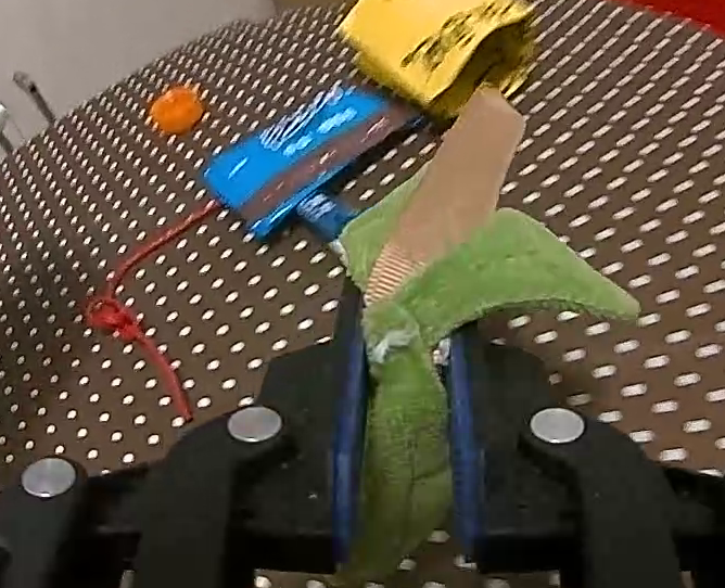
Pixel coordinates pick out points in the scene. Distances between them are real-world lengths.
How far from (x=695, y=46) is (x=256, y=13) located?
35.35 inches

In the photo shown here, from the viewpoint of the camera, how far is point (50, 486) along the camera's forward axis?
2.84 inches

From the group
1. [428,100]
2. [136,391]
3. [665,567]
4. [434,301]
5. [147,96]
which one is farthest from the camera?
[147,96]

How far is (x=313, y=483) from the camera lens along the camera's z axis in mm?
79

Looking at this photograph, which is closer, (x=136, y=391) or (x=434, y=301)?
(x=434, y=301)

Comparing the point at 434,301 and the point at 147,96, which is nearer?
the point at 434,301

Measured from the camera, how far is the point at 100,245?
31.5 centimetres

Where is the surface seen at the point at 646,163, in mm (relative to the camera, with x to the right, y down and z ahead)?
(113, -49, 247)

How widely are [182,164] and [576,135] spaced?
0.200 meters

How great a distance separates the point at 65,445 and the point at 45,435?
1.3 centimetres

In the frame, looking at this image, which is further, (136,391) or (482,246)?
(136,391)

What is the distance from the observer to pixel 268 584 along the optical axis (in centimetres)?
19.1

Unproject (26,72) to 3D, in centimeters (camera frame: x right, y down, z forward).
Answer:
(-41.4, -24.6, 70.9)

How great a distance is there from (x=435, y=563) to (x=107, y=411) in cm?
13.9

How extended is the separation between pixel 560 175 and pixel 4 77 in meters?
0.692

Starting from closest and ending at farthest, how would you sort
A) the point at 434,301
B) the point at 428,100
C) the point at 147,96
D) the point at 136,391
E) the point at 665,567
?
the point at 665,567, the point at 434,301, the point at 136,391, the point at 428,100, the point at 147,96

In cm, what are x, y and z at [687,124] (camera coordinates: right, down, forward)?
(13.7, -6.6, 25.2)

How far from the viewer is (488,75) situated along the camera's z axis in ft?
0.965

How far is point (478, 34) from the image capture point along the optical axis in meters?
0.265

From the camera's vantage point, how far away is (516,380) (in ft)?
0.315

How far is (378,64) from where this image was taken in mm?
304

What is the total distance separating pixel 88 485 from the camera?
0.076 m

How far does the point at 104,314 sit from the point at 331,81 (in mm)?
173
